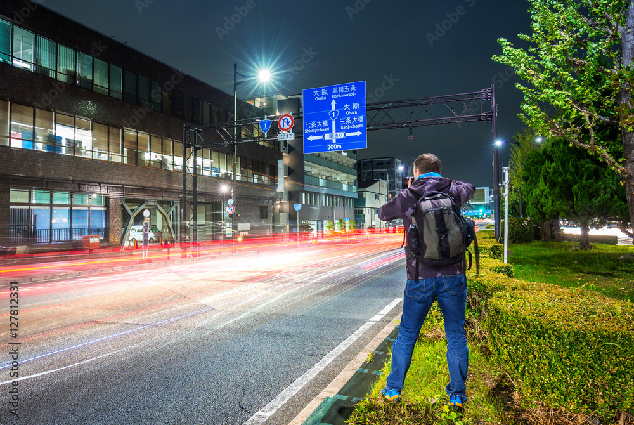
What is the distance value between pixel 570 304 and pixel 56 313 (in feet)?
28.7

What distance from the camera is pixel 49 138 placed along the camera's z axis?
819 inches

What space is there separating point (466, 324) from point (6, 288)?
12255 millimetres

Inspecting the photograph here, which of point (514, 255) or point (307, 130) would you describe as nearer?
point (514, 255)

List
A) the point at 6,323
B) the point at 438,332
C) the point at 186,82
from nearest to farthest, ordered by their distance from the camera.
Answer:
the point at 438,332 < the point at 6,323 < the point at 186,82

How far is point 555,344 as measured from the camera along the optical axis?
274cm

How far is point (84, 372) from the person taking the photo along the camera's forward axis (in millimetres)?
4500

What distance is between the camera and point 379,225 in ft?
254

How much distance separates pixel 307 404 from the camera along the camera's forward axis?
360 cm

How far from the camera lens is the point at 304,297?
909 cm

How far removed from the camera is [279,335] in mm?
5906

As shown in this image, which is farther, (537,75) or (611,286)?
(537,75)

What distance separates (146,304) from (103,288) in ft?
10.1

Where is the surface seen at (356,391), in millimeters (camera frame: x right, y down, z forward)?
(402, 1810, 3783)

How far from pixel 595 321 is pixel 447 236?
125 centimetres

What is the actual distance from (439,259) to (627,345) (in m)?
1.34

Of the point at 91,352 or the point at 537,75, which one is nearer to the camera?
the point at 91,352

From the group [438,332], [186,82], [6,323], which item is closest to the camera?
[438,332]

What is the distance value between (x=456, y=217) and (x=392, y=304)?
5.71 m

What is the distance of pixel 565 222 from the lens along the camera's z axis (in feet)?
260

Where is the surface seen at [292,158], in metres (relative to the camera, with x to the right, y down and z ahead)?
(-3.38, -7.43, 51.72)

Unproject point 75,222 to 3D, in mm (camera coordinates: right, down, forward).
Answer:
(-14300, 583, 22109)

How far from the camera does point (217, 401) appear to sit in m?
3.71
